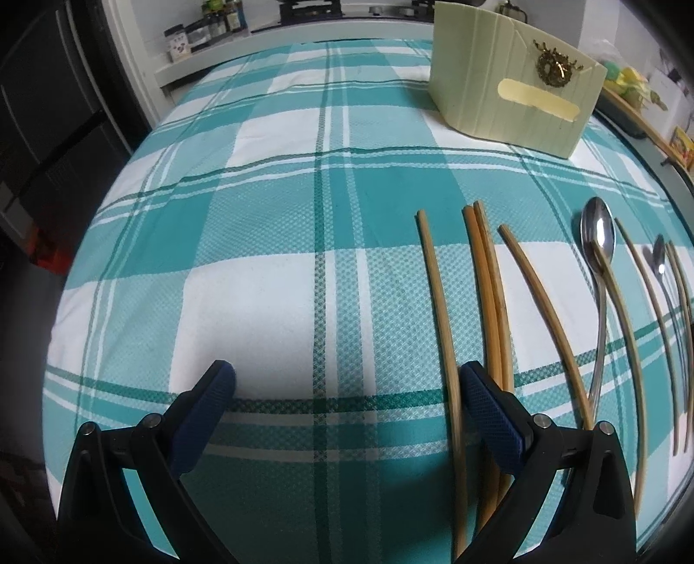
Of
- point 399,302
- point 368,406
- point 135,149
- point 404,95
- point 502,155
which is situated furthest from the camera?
point 135,149

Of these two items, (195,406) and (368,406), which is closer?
(195,406)

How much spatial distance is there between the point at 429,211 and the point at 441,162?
0.06 metres

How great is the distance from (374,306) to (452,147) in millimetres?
153

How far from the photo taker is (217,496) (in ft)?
0.27

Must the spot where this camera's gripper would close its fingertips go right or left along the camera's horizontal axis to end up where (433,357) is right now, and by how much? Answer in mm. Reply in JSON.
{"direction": "right", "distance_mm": 39}

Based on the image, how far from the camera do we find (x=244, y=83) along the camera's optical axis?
0.30 metres

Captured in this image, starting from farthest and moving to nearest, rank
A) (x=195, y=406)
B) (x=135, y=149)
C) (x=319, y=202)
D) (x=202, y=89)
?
(x=135, y=149)
(x=202, y=89)
(x=319, y=202)
(x=195, y=406)

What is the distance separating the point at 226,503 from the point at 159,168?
28.0 cm

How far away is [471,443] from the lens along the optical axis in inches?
3.58

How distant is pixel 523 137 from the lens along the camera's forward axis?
0.583ft

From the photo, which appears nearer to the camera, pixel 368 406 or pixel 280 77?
pixel 368 406

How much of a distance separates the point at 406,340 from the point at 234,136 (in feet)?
0.76

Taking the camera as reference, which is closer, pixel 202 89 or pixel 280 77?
pixel 280 77

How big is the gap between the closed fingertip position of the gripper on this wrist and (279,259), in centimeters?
6.1

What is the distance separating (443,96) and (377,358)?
241mm

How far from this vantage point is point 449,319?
118 mm

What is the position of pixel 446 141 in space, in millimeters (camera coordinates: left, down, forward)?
(-84, -121, 186)

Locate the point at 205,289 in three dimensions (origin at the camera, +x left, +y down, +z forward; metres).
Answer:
(0.076, 0.001, 0.134)

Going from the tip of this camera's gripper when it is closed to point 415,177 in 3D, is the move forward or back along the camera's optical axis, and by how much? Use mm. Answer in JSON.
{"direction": "forward", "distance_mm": 33}

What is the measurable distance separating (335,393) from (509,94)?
248mm

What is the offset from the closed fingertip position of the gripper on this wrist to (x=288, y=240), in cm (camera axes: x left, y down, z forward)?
(3.1, -6.1, 1.4)

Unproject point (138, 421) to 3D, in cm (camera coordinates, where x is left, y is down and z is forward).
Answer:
(11.1, 7.2, 9.8)

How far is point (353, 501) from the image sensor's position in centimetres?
8.3

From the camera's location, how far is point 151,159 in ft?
0.71

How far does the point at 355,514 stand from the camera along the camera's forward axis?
0.08 m

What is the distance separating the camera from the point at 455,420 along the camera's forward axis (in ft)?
0.31
